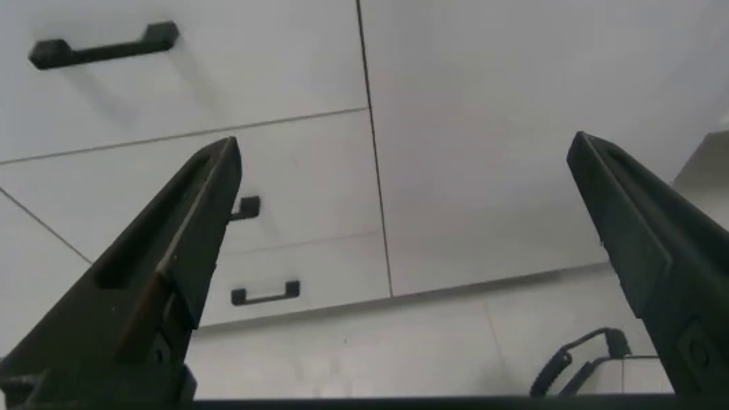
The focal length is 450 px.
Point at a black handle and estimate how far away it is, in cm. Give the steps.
Location: (53, 55)
Opposite edges: (29, 57), (177, 35)
Apparent span = sqrt((177 - 29)^2 + (57 - 35)^2) = 150 px
Physical span: about 10.8 cm
Depth = focal length * physical span / apparent span = 450 * 10.8 / 150 = 32.4 cm
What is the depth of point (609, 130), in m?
0.487
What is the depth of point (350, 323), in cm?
82.7
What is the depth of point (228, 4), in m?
0.322
